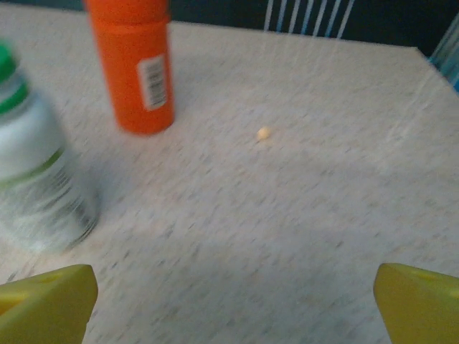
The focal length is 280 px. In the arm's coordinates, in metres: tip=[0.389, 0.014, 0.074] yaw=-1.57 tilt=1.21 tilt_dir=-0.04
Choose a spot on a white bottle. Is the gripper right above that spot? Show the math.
White bottle: pixel (48, 204)
Spot straight below the gripper: (219, 333)
Gap right in the picture: about -0.088 m
Gap up in the picture: about 0.044 m
Picture right, in the arm's axes = (cos(yaw), sin(yaw)) = (cos(-1.57), sin(-1.57)) = (0.001, -1.000)
Picture up, in the arm's axes = (-sin(yaw), cos(yaw)) = (1.000, 0.001)
Move = gap right * picture right + gap up * picture up = -0.088 * (0.001, -1.000) + 0.044 * (1.000, 0.001) = (0.044, 0.088) m
Goal = tip + move = (0.389, 0.014) + (0.044, 0.088) = (0.433, 0.102) m
Distance to move = sqrt(0.044^2 + 0.088^2) = 0.098 m
Lined up (within 0.02 m)? 0.098 >= 0.02, so no
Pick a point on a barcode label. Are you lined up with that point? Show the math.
Barcode label: pixel (150, 68)
Spot straight below the gripper: (219, 333)
Gap right in the picture: about -0.057 m
Gap up in the picture: about 0.150 m
Picture right, in the arm's axes = (cos(yaw), sin(yaw)) = (cos(-1.57), sin(-1.57)) = (0.001, -1.000)
Picture up, in the arm's axes = (-sin(yaw), cos(yaw)) = (1.000, 0.001)
Move = gap right * picture right + gap up * picture up = -0.057 * (0.001, -1.000) + 0.150 * (1.000, 0.001) = (0.150, 0.057) m
Goal = tip + move = (0.389, 0.014) + (0.150, 0.057) = (0.539, 0.071) m
Distance to move = sqrt(0.150^2 + 0.057^2) = 0.160 m
Lined up (within 0.02 m)? 0.160 >= 0.02, so no
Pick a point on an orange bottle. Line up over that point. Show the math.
Orange bottle: pixel (130, 28)
Spot straight below the gripper: (219, 333)
Gap right in the picture: about -0.067 m
Gap up in the picture: about 0.146 m
Picture right, in the arm's axes = (cos(yaw), sin(yaw)) = (cos(-1.57), sin(-1.57)) = (0.001, -1.000)
Picture up, in the arm's axes = (-sin(yaw), cos(yaw)) = (1.000, 0.001)
Move = gap right * picture right + gap up * picture up = -0.067 * (0.001, -1.000) + 0.146 * (1.000, 0.001) = (0.146, 0.067) m
Goal = tip + move = (0.389, 0.014) + (0.146, 0.067) = (0.535, 0.081) m
Distance to move = sqrt(0.146^2 + 0.067^2) = 0.161 m
Lined up before the move (within 0.02 m)? 0.161 >= 0.02, so no
